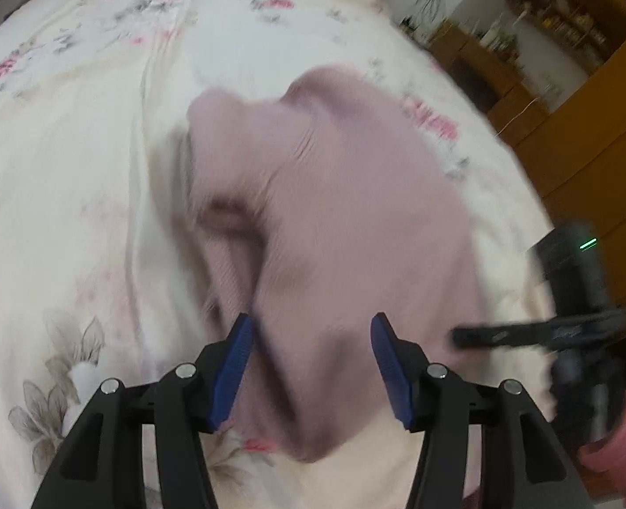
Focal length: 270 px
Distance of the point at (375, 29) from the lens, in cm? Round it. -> Around 68 cm.
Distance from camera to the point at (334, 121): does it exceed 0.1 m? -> Yes
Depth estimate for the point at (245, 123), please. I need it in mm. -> I'd estimate 160 mm.
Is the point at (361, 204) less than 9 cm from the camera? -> No
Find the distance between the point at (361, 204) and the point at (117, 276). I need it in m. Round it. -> 0.16 m or so.
